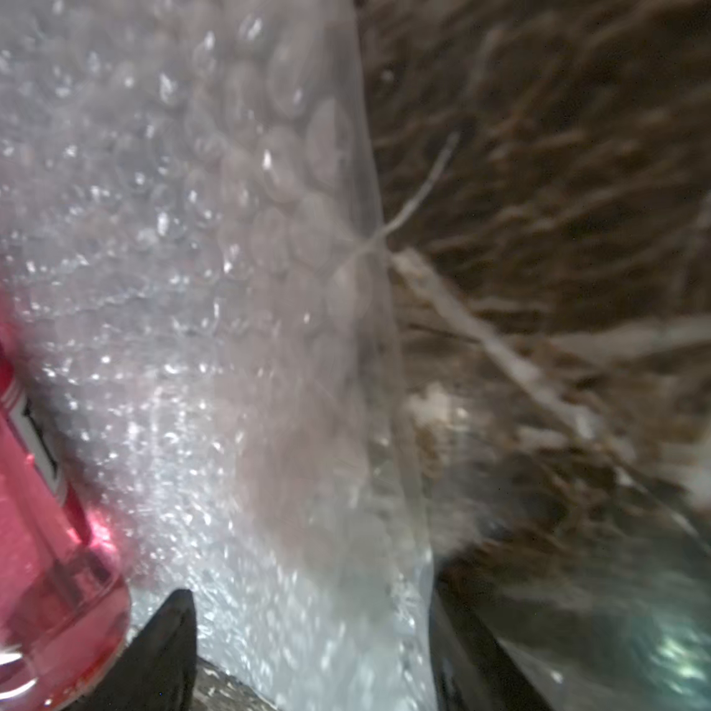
**If you stood behind the camera looking the way it points, which hand would be on the side of the bubble wrap at (137, 144): left or right?**
left

**Does the left side of the frame lie nearer to the bubble wrap at (137, 144) than the right side does?**
yes

